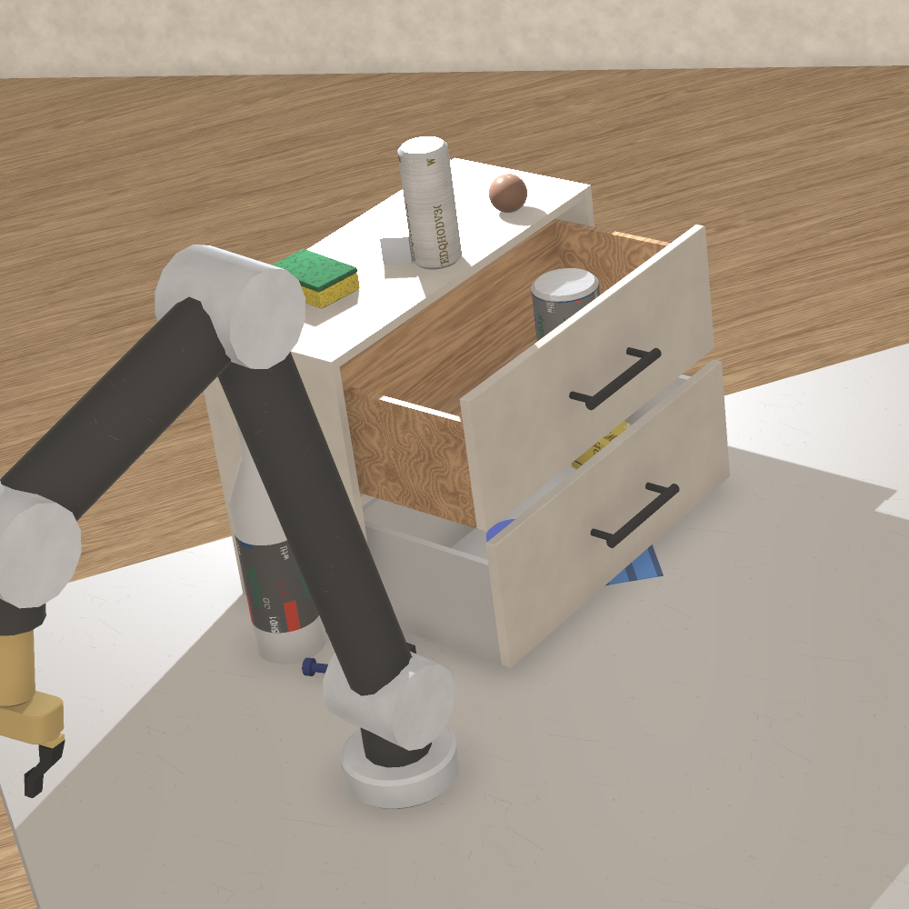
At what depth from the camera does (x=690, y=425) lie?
106.79 inches

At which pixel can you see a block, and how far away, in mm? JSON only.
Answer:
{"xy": [395, 244], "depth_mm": 2625}

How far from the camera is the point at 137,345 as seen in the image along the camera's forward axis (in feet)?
6.64

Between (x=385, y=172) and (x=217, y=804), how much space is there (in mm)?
3273

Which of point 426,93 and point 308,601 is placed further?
point 426,93

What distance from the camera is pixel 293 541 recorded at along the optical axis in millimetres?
2213

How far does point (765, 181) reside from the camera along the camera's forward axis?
5.25 metres

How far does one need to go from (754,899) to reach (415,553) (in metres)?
0.55

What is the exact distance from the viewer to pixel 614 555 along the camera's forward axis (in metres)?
2.65

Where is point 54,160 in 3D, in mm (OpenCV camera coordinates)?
(-951, -699, 5831)

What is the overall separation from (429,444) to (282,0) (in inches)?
148.54

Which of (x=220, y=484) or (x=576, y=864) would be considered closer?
(x=576, y=864)

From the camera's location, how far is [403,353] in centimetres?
260.8

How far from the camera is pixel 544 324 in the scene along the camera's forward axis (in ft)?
8.74

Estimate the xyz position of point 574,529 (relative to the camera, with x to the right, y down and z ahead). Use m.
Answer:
(0.125, 0.079, 2.570)

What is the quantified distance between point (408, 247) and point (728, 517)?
1.576 ft

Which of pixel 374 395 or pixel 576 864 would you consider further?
pixel 374 395

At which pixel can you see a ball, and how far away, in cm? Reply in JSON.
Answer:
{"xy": [507, 193], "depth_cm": 268.8}

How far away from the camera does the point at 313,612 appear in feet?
8.53
